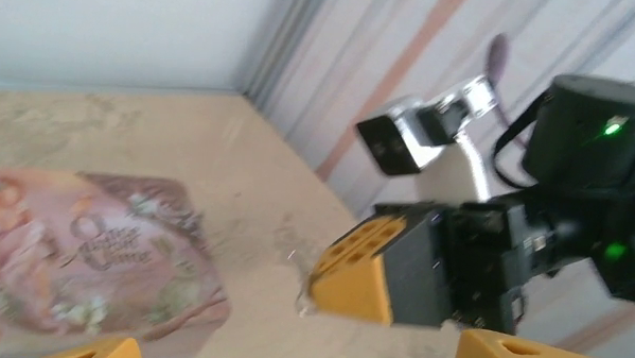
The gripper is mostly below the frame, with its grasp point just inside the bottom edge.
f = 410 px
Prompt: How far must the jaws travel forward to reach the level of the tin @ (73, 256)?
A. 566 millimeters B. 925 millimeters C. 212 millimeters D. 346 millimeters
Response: C.

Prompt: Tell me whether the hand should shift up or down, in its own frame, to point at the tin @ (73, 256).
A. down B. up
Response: A.

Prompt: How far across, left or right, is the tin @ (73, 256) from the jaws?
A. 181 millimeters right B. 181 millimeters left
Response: B.

